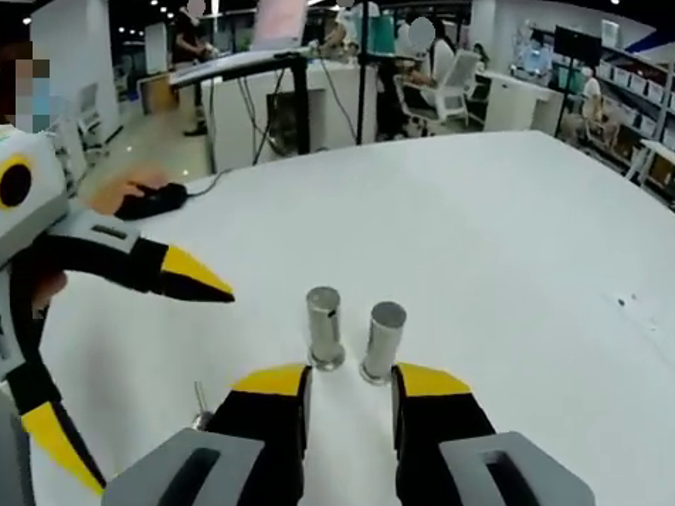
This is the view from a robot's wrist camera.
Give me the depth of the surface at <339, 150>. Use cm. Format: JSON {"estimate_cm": 51}
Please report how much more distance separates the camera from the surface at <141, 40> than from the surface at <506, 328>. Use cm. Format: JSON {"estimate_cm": 311}
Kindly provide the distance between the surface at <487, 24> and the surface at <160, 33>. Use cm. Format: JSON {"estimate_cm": 600}
